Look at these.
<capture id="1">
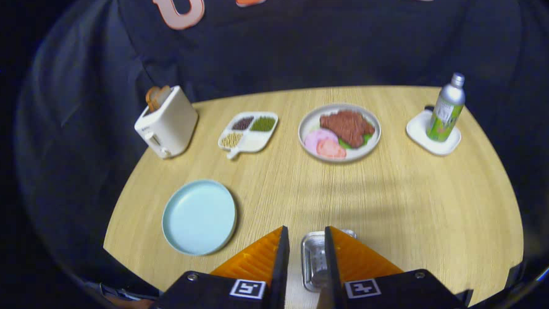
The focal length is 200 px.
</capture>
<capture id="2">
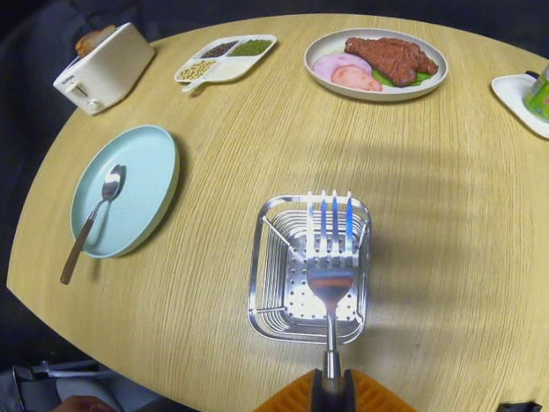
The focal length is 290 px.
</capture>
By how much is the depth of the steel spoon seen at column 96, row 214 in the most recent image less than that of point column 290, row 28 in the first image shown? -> 18.1 cm
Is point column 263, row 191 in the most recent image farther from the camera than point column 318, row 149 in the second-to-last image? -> No
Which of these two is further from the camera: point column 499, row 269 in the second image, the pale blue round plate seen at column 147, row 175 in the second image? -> The pale blue round plate seen at column 147, row 175 in the second image
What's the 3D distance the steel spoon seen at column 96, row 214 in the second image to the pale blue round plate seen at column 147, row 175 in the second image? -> 11.1 cm
